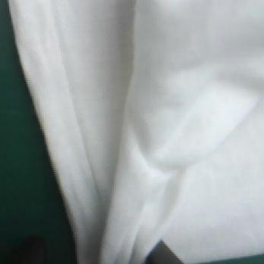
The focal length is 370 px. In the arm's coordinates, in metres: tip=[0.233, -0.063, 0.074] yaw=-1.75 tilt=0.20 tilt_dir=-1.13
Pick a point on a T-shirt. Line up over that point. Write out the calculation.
T-shirt: pixel (212, 151)
Going straight down, the gripper lands at: (93, 261)
Error right in the picture ~ 0.037 m
Error up in the picture ~ 0.034 m
Picture right, in the arm's axes = (cos(yaw), sin(yaw)) = (cos(-1.75), sin(-1.75)) = (-0.178, -0.984)
Picture up, in the arm's axes = (-sin(yaw), cos(yaw)) = (0.984, -0.178)
Move = error right * picture right + error up * picture up = 0.037 * (-0.178, -0.984) + 0.034 * (0.984, -0.178) = (0.027, -0.042) m
New position = tip + move = (0.233, -0.063) + (0.027, -0.042) = (0.260, -0.105) m
Distance to move = sqrt(0.027**2 + (-0.042)**2) = 0.050 m
Lined up before the move (within 0.02 m)? 0.050 >= 0.02, so no
